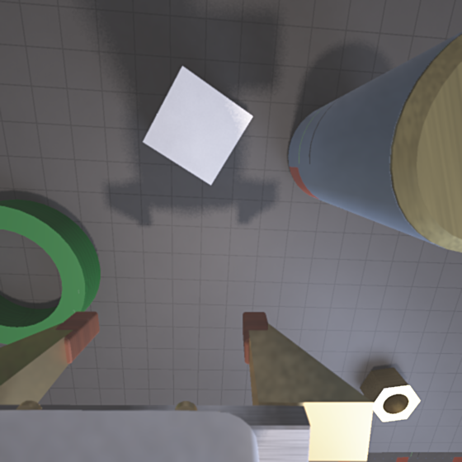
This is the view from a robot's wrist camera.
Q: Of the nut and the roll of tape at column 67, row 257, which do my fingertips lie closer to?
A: The roll of tape
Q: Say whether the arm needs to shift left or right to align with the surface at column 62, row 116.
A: Left
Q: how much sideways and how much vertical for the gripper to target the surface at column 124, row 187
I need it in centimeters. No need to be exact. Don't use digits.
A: Five centimetres to the left; six centimetres up
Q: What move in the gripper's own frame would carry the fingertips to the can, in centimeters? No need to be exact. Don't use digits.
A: Seven centimetres to the right; seven centimetres up; three centimetres back
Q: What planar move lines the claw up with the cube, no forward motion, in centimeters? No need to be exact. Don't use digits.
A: One centimetre to the right; nine centimetres up
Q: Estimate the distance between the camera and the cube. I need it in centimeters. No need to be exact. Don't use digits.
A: Fourteen centimetres
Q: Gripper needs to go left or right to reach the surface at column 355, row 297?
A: Right
